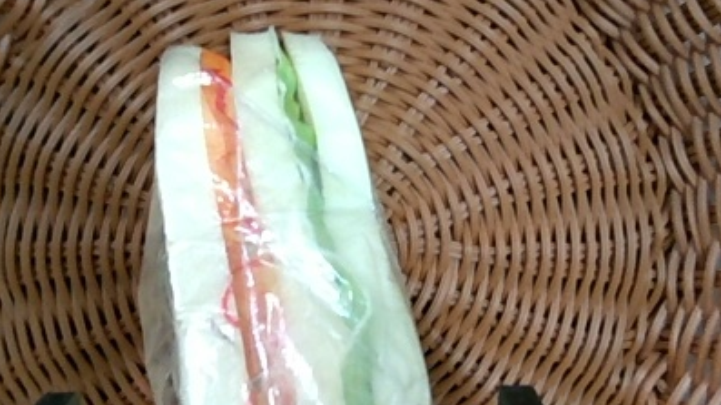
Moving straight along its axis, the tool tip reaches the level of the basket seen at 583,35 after 0.07 m.
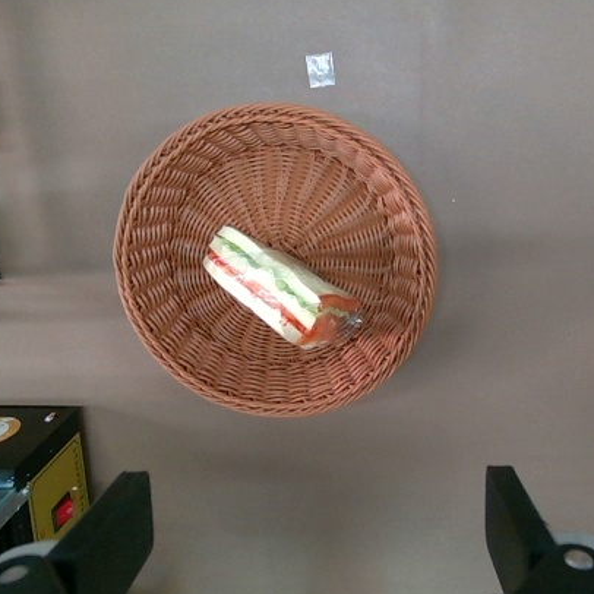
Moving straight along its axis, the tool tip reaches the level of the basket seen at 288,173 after 0.39 m.
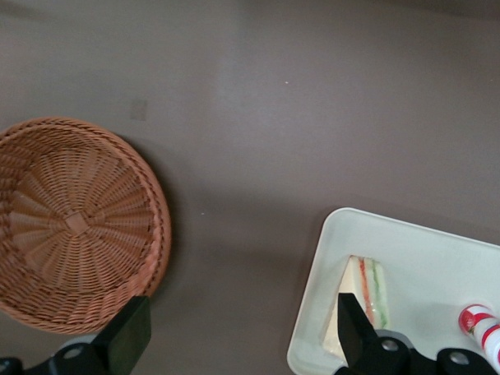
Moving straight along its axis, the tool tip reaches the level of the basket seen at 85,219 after 0.29 m.
